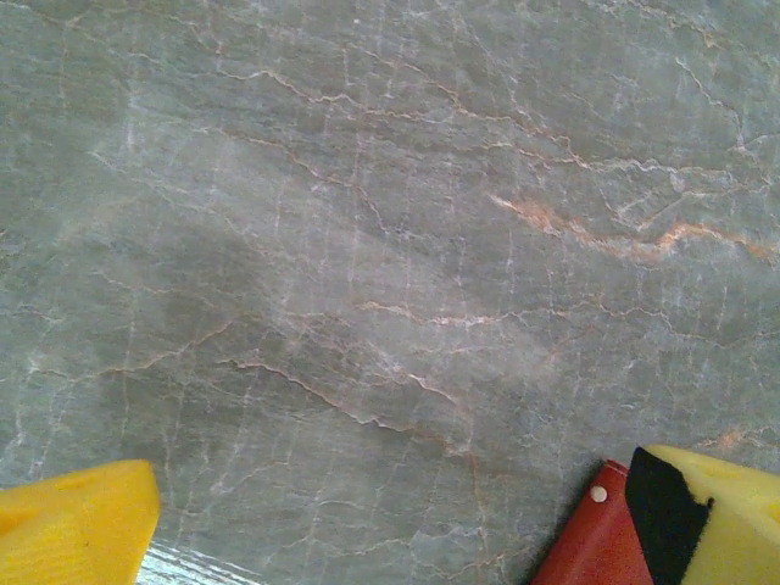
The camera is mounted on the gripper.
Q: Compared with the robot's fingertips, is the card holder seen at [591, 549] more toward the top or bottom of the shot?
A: Bottom.
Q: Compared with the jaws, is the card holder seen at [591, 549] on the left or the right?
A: Right.
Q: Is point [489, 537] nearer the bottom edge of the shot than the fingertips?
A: Yes.
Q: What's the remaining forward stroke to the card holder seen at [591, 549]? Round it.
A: 7 centimetres.
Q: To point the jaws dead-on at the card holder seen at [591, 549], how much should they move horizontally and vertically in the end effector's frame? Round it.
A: Right by 9 centimetres / down by 12 centimetres.
